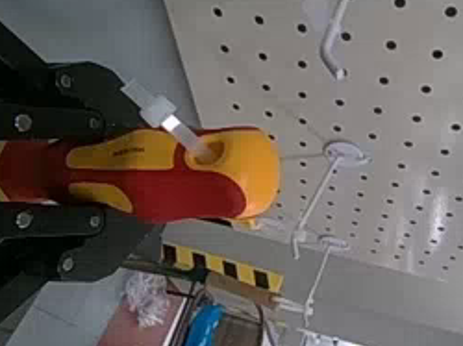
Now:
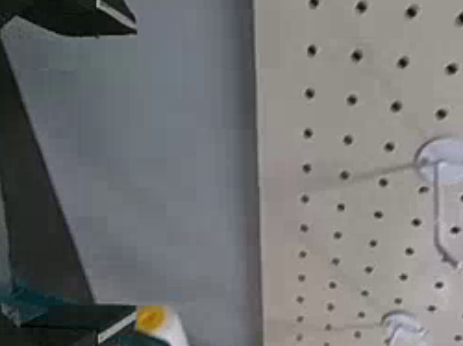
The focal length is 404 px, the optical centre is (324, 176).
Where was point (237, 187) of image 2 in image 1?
[151, 3]
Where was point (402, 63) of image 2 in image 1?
out of view
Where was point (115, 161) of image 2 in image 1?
out of view
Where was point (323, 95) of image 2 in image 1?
out of view
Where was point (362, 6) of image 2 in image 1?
out of view
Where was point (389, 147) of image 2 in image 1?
out of view
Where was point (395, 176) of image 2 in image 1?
out of view
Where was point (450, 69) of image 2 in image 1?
out of view
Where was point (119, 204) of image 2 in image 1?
[33, 30]
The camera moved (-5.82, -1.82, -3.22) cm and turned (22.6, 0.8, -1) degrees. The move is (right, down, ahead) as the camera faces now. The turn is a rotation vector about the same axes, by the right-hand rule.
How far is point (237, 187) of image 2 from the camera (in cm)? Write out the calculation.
In image 1: (151, 3)
Lens distortion: small
Without the rotation = (151, 3) rotated by (-22.6, -0.8, 1) degrees = (160, 169)
Parallax in x = 160 − 237 = -77 px
Pixels from centre = 160 − 324 = -164 px
Depth = (focal length × move right − pixels from centre × move ahead) ÷ parallax = (404 × (-5.82) − (-164) × (-3.22)) ÷ (-77) = (-2351.28 − 528.08) ÷ (-77) = -2879.36 ÷ (-77) = 37.4 cm
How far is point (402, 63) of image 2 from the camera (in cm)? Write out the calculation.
In image 1: out of view, so can't triangulate
Estimated depth ≈ 24.7 cm
